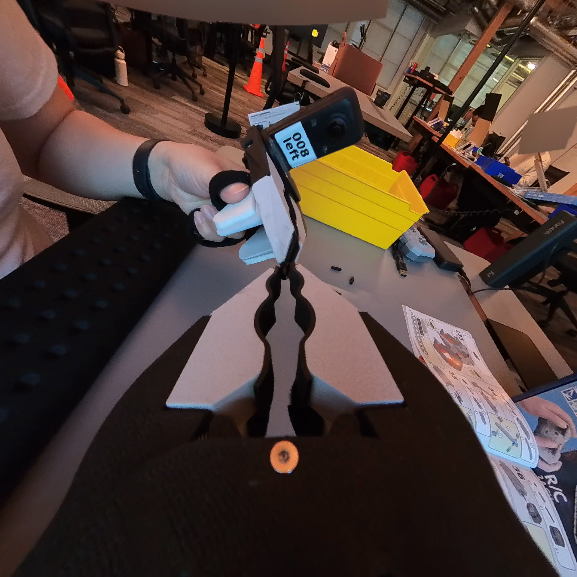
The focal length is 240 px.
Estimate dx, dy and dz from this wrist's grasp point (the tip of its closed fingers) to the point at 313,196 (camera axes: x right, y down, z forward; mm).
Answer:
(47, -150, 278)

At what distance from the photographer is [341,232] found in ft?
1.558

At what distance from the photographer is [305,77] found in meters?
1.389

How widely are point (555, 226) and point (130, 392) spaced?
0.695 m

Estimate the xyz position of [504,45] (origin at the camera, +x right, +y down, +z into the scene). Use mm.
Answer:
(4427, -4981, 4957)

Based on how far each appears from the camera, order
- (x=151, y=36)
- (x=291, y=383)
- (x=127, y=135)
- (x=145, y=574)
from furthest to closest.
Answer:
(x=151, y=36)
(x=127, y=135)
(x=291, y=383)
(x=145, y=574)

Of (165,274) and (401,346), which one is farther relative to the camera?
(165,274)

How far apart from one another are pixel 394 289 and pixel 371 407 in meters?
0.377

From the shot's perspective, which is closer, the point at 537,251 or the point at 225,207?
the point at 225,207

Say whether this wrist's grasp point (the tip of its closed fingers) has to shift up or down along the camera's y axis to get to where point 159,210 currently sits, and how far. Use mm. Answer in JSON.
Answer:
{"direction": "up", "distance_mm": 83}

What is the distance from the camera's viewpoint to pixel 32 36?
0.228m

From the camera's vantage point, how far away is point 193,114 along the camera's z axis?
2.560 meters

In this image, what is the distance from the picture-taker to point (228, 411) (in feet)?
0.214

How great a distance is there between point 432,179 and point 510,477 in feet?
13.034

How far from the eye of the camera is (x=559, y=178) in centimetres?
275.4

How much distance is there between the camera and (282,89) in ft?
5.512

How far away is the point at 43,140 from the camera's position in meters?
0.271

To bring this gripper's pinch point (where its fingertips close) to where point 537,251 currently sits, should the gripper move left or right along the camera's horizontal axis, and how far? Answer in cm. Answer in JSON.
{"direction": "right", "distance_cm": 49.8}

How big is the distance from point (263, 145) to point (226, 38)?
6.534 metres

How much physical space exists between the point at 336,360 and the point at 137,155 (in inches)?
11.81

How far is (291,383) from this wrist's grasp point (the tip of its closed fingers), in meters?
0.131

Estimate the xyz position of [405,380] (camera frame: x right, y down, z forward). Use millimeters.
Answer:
(34, 27, 70)

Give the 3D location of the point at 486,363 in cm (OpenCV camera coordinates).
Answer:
(29.7, 11.2, 36.2)

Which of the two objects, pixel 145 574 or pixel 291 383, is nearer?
pixel 145 574

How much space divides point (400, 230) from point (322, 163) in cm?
19.2

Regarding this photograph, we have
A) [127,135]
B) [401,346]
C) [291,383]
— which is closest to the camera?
[401,346]

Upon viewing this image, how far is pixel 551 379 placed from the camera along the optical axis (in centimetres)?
39.8
